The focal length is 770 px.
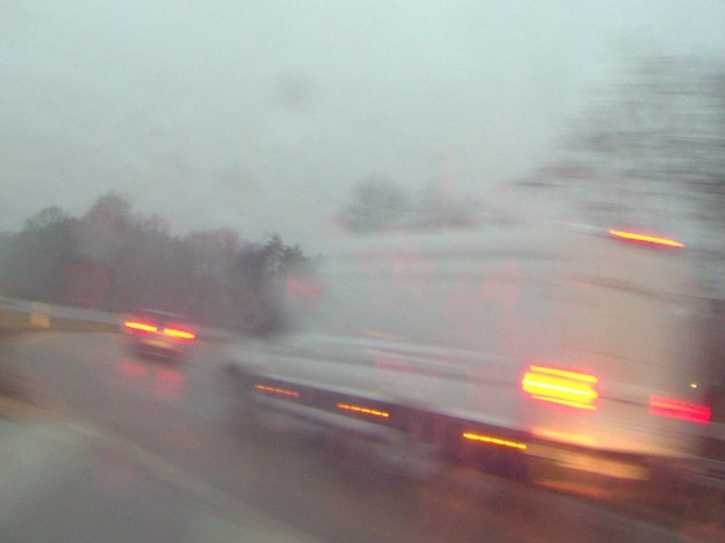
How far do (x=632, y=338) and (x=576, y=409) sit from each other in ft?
2.53

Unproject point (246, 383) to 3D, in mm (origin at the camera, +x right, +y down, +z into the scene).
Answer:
(-1607, 1491, 10401)

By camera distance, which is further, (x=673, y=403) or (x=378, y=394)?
(x=378, y=394)

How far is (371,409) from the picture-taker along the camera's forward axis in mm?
8660

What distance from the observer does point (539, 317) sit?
7008 mm

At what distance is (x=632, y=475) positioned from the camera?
6541 millimetres

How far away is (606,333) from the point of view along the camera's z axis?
6549mm

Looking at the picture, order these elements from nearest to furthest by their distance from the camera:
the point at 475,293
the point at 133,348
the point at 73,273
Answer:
the point at 475,293 < the point at 73,273 < the point at 133,348

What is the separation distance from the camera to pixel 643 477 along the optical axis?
21.7 feet

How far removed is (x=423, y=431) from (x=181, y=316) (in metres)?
15.6

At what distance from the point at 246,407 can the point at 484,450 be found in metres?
4.62

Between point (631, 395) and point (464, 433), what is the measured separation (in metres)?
1.59

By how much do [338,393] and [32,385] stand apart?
4454 mm

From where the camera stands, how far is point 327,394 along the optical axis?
9.34 meters

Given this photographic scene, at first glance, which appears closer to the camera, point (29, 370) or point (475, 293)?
point (475, 293)

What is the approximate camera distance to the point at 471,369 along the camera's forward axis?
295 inches

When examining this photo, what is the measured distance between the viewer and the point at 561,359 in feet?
22.0

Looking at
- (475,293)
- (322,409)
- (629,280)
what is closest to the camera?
(629,280)

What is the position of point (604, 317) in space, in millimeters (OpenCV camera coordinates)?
(2003, 370, 6513)

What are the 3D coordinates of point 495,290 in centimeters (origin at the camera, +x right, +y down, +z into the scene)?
(127, 18, 746)

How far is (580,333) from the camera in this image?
6.63 meters

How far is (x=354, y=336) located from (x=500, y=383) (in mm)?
2330
